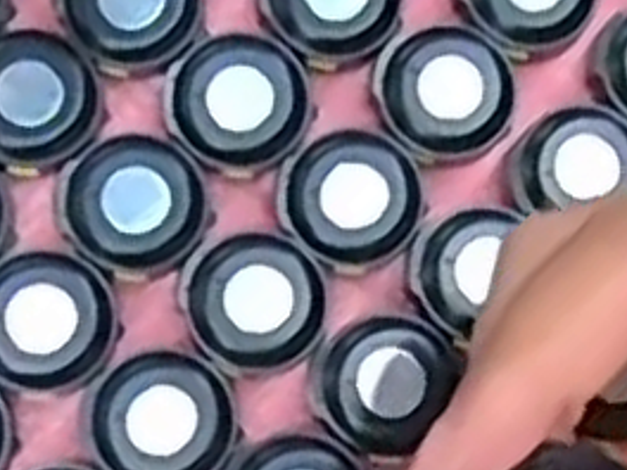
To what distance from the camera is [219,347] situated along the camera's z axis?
29.9 centimetres

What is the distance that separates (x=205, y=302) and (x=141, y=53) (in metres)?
0.054

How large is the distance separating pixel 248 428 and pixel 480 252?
61 mm

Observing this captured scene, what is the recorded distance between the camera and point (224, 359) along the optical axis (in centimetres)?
30.0

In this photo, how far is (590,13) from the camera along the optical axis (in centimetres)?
32.6

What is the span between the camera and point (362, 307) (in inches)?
12.35

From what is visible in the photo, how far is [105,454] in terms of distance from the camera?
29.5 cm

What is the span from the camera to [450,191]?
0.325 meters

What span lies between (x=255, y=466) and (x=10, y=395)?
0.168 ft

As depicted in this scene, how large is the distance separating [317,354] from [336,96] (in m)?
0.057

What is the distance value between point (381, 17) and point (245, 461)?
3.85 inches

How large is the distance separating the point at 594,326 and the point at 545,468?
21mm

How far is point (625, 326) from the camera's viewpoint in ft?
0.641

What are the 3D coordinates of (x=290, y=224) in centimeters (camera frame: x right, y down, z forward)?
(-0.5, -0.2, 30.7)

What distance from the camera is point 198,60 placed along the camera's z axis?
1.021 feet

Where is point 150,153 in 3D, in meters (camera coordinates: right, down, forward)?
(-0.033, -0.017, 0.306)

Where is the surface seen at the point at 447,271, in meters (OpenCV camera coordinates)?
(0.028, 0.008, 0.304)

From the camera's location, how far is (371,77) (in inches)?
12.57
